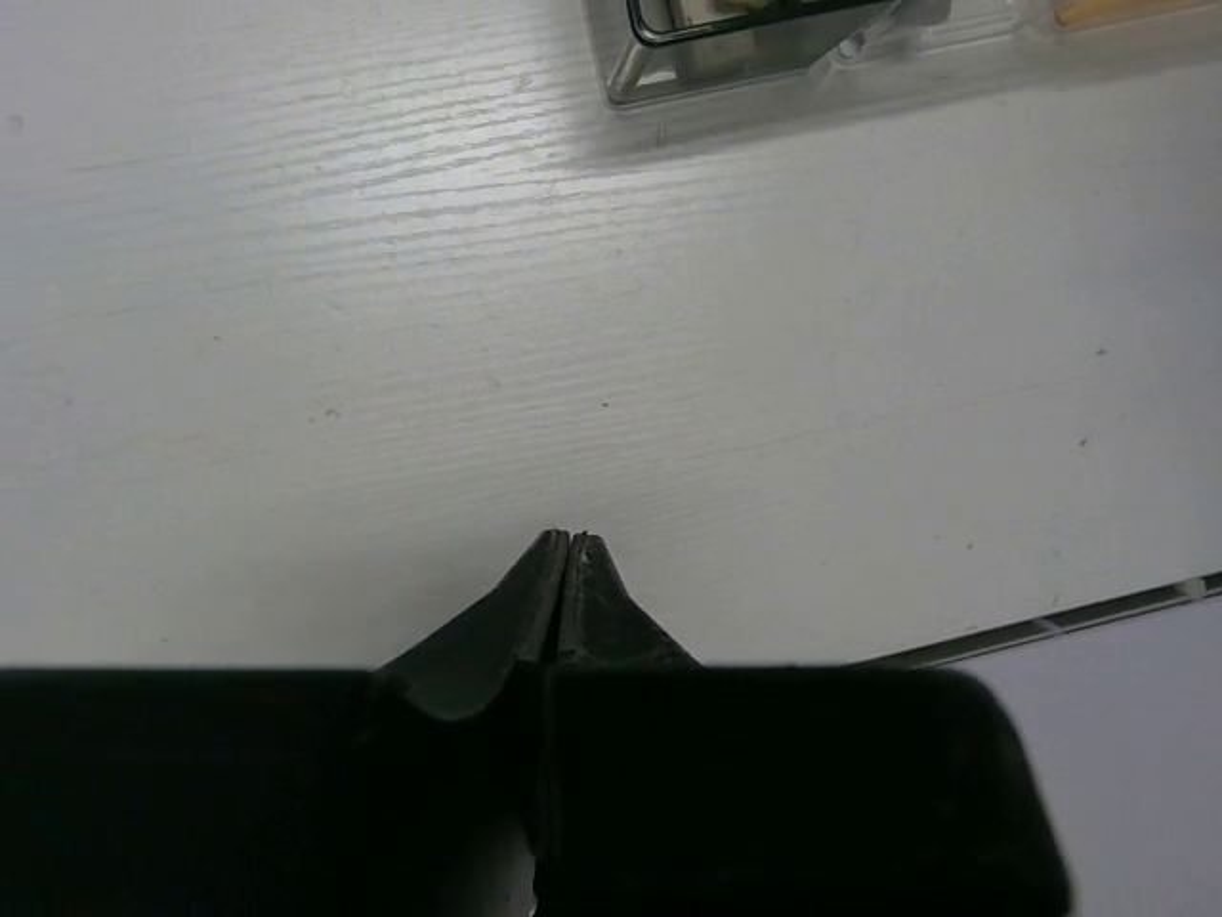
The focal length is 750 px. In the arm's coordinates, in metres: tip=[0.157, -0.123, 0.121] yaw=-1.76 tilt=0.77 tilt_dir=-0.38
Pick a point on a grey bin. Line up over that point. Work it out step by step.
Grey bin: at (745, 39)
Where the gripper would land: (526, 470)
Offset right in the image ≈ 0.058 m
Offset up in the image ≈ 0.125 m
Image right, in the arm's axes = (cos(yaw), sin(yaw)) = (cos(-1.76), sin(-1.76)) = (-0.188, -0.982)
Image up, in the arm's axes = (-sin(yaw), cos(yaw)) = (0.982, -0.188)
Move = offset right × image right + offset up × image up = 0.058 × (-0.188, -0.982) + 0.125 × (0.982, -0.188) = (0.112, -0.080) m
New position = tip + move = (0.157, -0.123) + (0.112, -0.080) = (0.269, -0.203) m
Length of the move = √(0.112² + (-0.080)²) = 0.138 m
Lined up already (within 0.02 m)? 0.138 ≥ 0.02, so no
